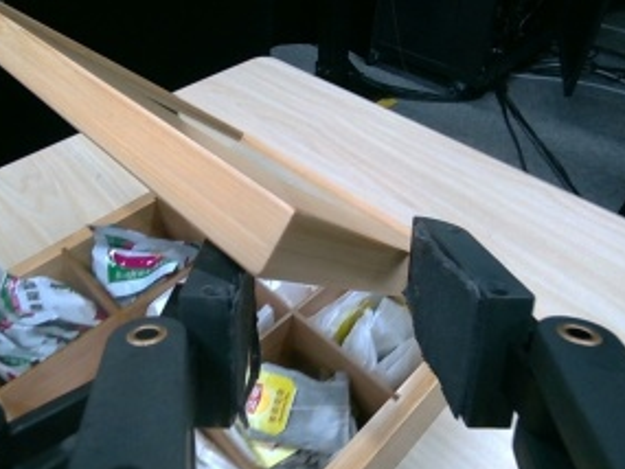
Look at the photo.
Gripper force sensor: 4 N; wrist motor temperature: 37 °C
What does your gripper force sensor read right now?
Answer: My gripper force sensor reads 4 N.
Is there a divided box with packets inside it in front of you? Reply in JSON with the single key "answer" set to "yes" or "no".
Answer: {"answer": "yes"}
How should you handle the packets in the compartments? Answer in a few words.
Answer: Pinch gently, avoid tearing them.
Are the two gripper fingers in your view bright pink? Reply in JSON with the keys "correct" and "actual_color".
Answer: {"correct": false, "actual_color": "black"}
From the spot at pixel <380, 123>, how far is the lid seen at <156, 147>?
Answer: 467 millimeters
